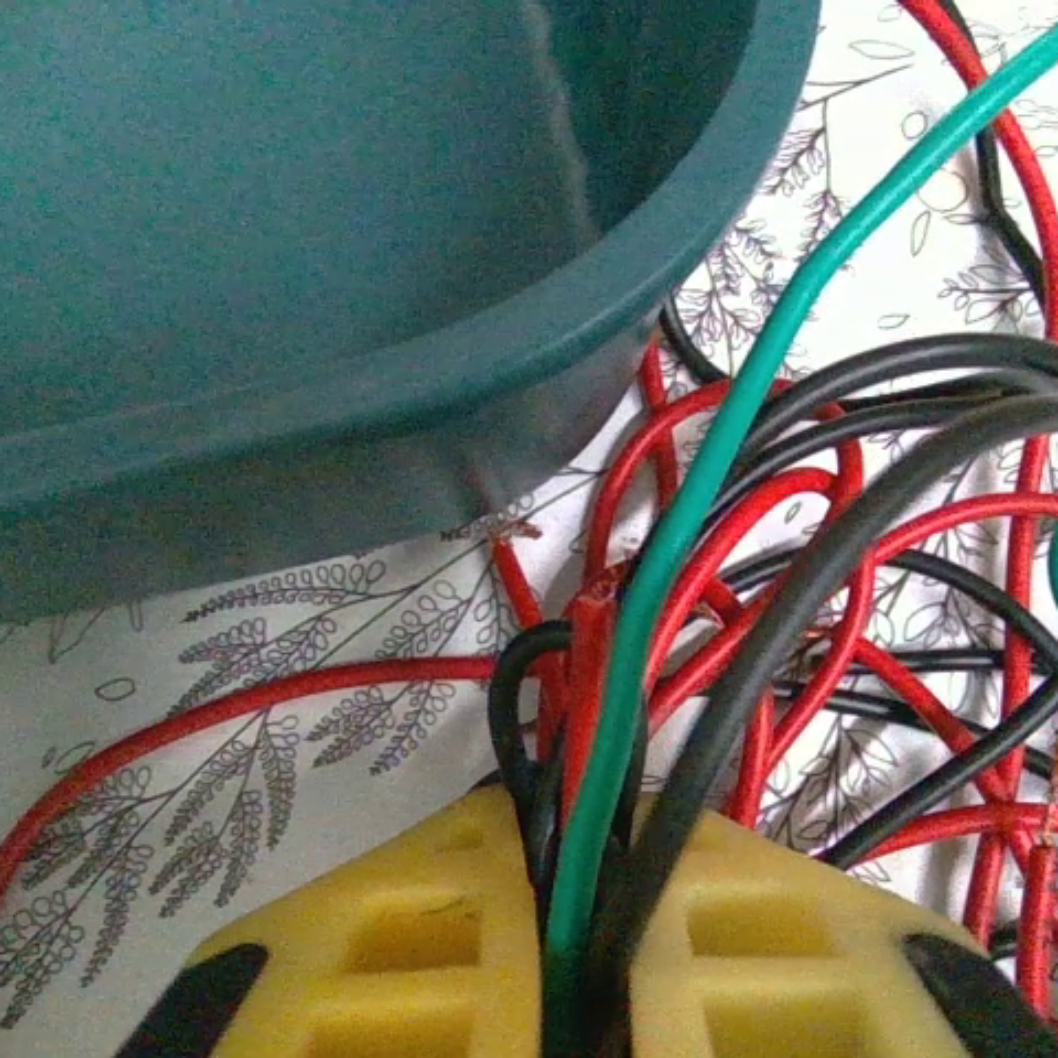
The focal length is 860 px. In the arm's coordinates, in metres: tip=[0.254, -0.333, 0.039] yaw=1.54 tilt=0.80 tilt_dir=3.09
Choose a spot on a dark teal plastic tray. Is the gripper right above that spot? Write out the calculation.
Dark teal plastic tray: at (265, 285)
Going straight down, the gripper lands at: (582, 843)
Gap right in the picture ≈ -0.049 m
Gap up in the picture ≈ 0.084 m
Picture right, in the arm's axes = (cos(yaw), sin(yaw)) = (cos(1.54), sin(1.54)) = (0.031, 1.000)
Picture up, in the arm's axes = (-sin(yaw), cos(yaw)) = (-1.000, 0.031)
Move = gap right × picture right + gap up × picture up = -0.049 × (0.031, 1.000) + 0.084 × (-1.000, 0.031) = (-0.086, -0.046) m
New position = tip + move = (0.254, -0.333) + (-0.086, -0.046) = (0.168, -0.379) m
Distance to move = √((-0.086)² + (-0.046)²) = 0.098 m
Lined up (within 0.02 m)? 0.098 ≥ 0.02, so no
